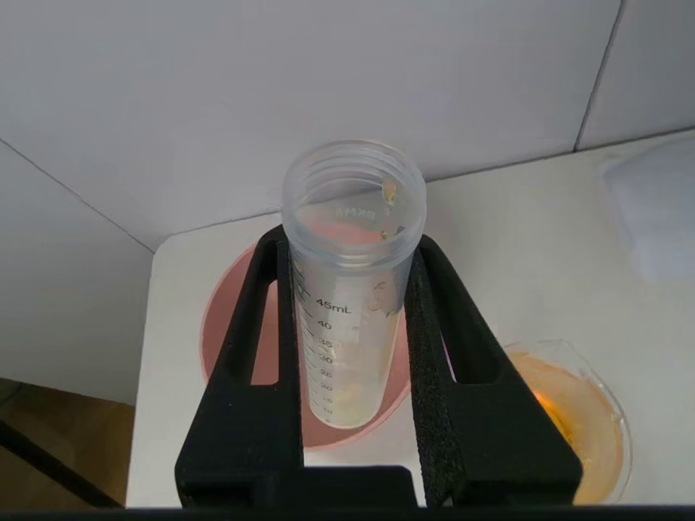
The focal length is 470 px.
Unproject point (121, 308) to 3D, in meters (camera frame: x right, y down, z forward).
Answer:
(-0.282, 0.060, 0.559)

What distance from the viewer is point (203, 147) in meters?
0.338

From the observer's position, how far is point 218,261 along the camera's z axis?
421 millimetres

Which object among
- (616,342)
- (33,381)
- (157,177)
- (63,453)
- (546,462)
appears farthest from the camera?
(63,453)

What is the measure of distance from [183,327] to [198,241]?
84mm

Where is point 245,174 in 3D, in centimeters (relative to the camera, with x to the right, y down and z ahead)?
(-8.3, -7.0, 37.1)

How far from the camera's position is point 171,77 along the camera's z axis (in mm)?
278

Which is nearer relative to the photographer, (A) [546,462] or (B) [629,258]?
(A) [546,462]

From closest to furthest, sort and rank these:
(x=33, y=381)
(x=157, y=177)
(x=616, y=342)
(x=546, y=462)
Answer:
1. (x=546, y=462)
2. (x=616, y=342)
3. (x=157, y=177)
4. (x=33, y=381)

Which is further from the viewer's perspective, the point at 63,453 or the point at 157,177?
the point at 63,453

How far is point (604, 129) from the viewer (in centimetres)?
37.3

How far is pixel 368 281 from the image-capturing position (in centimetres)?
11.0

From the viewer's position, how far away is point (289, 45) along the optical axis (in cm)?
27.0

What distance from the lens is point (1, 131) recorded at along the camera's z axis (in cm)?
29.1

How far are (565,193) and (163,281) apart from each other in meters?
0.353

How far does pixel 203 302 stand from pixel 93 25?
0.773 ft

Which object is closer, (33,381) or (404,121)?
(404,121)

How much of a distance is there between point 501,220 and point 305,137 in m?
0.167

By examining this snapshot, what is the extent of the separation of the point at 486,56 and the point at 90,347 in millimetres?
651

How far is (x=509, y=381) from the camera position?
0.264 feet

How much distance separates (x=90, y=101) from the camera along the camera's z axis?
11.19 inches

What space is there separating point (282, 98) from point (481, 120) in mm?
146

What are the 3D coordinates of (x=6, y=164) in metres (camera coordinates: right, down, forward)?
(-0.249, -0.070, 0.318)
